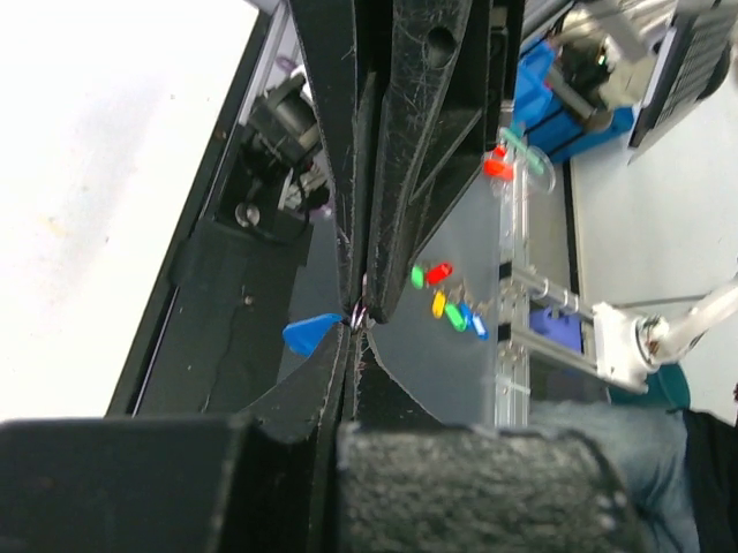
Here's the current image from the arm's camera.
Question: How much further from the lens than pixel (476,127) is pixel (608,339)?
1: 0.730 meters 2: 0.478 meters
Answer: 1

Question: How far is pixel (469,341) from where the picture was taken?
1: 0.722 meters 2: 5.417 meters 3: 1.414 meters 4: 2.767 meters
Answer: 1

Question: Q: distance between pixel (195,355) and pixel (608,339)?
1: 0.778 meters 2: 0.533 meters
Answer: 1

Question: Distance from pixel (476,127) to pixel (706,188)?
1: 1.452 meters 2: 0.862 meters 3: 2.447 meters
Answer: 3

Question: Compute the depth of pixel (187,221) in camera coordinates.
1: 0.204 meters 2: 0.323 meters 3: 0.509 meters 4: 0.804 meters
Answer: 3

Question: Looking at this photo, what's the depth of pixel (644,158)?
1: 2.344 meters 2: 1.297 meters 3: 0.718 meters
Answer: 1

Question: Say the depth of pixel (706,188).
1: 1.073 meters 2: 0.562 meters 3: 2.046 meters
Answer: 3

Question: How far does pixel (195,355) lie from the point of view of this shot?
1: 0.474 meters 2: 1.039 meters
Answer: 1

